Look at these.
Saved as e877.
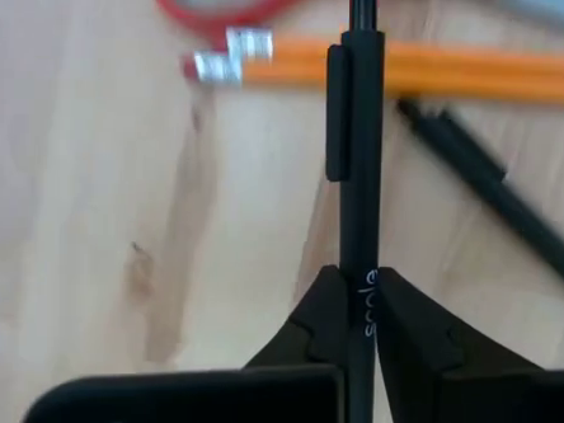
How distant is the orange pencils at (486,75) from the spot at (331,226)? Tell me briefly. Best guess: 70 mm.
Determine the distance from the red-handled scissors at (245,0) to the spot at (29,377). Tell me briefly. approx 154 mm
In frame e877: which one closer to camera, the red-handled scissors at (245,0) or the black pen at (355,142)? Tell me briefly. The black pen, it seems.
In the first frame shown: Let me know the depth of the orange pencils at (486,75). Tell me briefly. 126 mm or so.
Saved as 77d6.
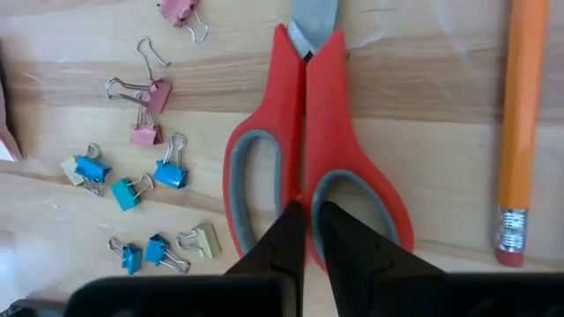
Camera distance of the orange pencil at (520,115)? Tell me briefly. Approximately 71 mm.
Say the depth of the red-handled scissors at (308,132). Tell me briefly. Roughly 88 mm from the viewpoint.
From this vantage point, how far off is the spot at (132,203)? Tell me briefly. It's 120 mm away.
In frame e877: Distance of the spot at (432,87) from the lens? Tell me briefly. The spot at (432,87) sits about 128 mm away.
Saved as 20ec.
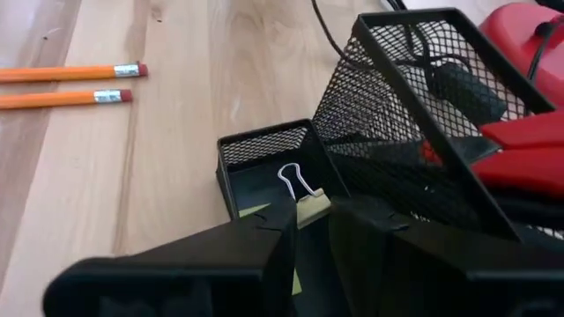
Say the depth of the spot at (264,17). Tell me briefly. I'd say 251 mm.
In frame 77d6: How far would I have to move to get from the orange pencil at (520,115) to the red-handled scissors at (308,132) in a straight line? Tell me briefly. 55 mm or so.
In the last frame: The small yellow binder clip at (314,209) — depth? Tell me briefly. About 106 mm.
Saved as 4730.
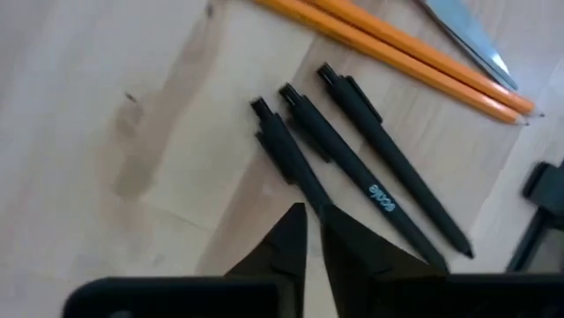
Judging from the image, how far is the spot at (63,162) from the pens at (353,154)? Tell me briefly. About 127 mm.
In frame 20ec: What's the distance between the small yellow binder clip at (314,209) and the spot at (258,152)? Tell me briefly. Just about 66 mm.
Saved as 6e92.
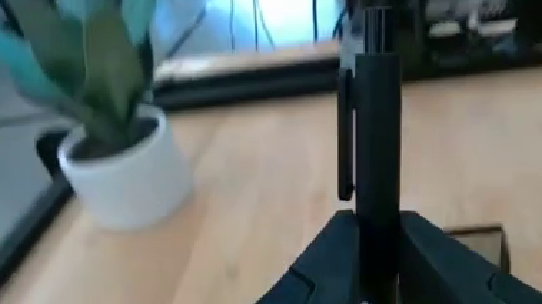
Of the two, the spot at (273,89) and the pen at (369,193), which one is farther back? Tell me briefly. The spot at (273,89) is the farther one.
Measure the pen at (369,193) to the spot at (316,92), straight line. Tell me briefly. ~489 mm
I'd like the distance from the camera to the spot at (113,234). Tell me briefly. It's roughly 444 mm from the lens.
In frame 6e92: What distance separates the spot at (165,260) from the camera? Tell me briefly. Somewhere near 398 mm.
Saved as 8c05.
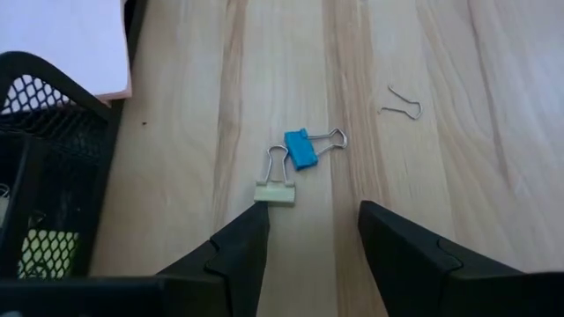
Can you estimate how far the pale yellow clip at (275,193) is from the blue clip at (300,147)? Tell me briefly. Approximately 21 mm.
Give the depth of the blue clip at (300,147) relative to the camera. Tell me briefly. It's about 115 mm away.
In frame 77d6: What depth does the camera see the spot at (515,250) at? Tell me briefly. Around 79 mm.
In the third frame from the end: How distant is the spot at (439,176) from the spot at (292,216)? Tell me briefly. Somewhere around 114 mm.
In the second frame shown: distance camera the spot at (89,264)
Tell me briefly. Its depth is about 143 mm.
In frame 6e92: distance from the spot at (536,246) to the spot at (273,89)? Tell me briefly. I get 364 mm.
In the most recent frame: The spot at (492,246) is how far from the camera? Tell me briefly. 108 mm, roughly.
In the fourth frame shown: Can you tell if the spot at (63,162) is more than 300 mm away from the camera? No
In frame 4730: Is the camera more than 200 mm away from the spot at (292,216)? No
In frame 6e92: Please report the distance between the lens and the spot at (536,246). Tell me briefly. 308 mm.
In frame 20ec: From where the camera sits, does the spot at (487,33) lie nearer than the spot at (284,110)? No
